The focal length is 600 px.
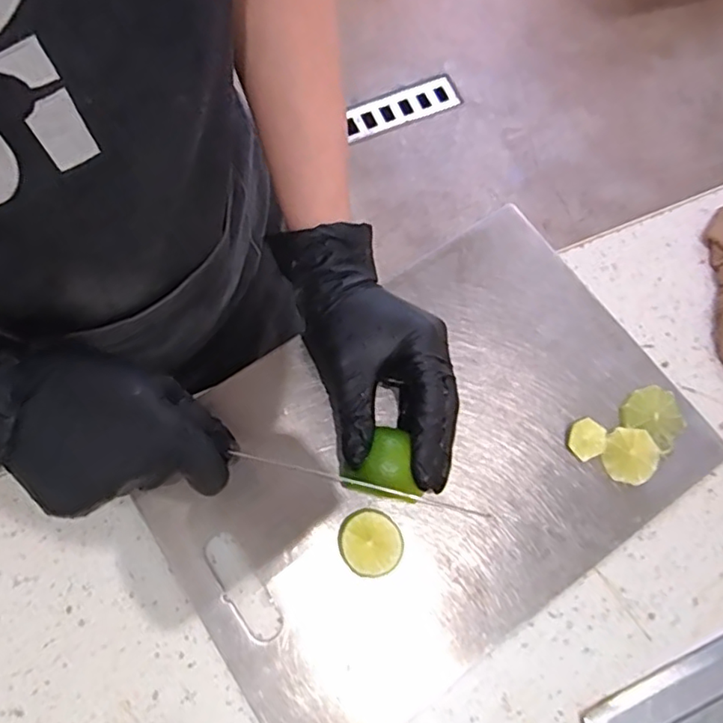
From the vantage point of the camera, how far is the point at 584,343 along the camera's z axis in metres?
0.410

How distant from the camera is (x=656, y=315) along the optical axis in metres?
0.423

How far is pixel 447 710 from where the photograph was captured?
34.1cm

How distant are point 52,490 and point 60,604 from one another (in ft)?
0.377

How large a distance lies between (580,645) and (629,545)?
0.068 m

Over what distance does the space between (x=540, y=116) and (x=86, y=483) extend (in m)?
1.417

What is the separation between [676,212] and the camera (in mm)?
446

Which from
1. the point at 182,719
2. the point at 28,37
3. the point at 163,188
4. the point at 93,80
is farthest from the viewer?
the point at 182,719

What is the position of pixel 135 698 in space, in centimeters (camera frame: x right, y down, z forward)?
(-12.9, 19.2, 33.9)

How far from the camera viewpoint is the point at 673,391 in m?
0.399

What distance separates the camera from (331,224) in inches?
14.03

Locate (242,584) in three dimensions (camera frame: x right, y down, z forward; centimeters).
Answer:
(-7.1, 13.4, 35.9)

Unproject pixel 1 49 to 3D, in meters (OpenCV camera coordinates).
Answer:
(-0.110, -0.095, 0.183)

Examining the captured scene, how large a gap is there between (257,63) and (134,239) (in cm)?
11.8

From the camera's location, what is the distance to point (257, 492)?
1.233 feet

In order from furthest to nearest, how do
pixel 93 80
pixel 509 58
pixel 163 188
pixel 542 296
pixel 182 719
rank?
pixel 509 58 > pixel 542 296 > pixel 182 719 > pixel 163 188 > pixel 93 80

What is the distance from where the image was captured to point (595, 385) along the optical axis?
0.401 meters

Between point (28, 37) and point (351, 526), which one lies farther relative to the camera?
point (351, 526)

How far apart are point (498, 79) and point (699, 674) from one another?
139.8 centimetres

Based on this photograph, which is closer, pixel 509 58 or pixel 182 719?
pixel 182 719

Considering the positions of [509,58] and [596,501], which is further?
[509,58]

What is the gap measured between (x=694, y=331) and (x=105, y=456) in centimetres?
38.3

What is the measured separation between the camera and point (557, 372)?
405mm
